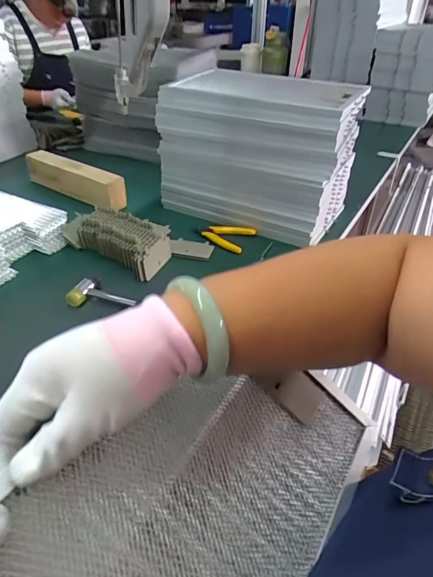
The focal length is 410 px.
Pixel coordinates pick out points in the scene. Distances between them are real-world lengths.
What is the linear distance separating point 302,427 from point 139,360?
0.640 feet

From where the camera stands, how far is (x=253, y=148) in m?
0.697

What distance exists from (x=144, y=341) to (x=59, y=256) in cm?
56.1

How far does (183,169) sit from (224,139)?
118 millimetres

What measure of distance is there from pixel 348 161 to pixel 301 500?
0.606m

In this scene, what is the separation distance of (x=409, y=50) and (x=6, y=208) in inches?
52.47

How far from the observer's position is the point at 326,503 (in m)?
0.333

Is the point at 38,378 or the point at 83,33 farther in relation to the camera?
the point at 83,33

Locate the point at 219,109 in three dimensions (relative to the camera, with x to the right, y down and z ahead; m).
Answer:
(0.005, -0.297, 0.682)

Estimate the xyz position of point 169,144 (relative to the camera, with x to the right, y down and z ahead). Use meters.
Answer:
(-0.089, -0.272, 0.776)

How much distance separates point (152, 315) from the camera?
243 millimetres

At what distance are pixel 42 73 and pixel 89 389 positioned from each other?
5.675 feet

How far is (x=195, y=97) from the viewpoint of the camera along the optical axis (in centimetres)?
70.2

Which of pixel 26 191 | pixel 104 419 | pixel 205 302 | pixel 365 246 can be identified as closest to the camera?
pixel 104 419

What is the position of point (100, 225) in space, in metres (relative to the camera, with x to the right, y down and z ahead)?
(-0.201, -0.109, 0.710)

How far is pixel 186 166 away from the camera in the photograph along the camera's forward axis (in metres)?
0.788

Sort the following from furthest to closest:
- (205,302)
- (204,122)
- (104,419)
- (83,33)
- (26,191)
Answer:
(83,33) > (26,191) > (204,122) > (205,302) > (104,419)

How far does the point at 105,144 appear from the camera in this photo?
44.50 inches

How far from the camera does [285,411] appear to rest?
14.22 inches

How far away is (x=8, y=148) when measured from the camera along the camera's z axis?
3.519 ft

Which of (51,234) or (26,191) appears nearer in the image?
(51,234)

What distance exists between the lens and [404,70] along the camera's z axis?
53.37 inches

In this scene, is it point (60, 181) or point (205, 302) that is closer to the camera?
point (205, 302)
